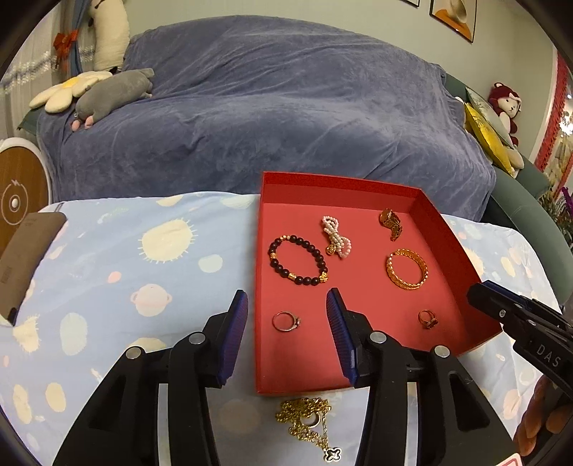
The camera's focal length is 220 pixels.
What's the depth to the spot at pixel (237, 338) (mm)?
It's about 92 mm away.

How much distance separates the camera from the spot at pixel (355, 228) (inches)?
About 11.1 in.

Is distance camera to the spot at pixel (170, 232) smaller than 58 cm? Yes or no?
yes

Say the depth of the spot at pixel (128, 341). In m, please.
Depth: 0.143 m.

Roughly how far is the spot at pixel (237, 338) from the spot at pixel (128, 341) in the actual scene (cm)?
Estimated: 13.6 cm.

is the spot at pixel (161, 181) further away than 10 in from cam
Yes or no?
yes

